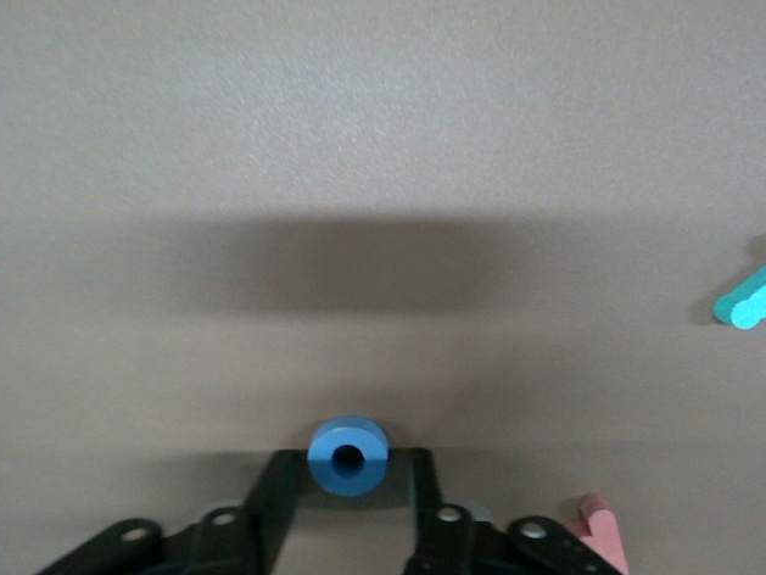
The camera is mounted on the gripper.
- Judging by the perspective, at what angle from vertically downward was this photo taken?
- 11 deg
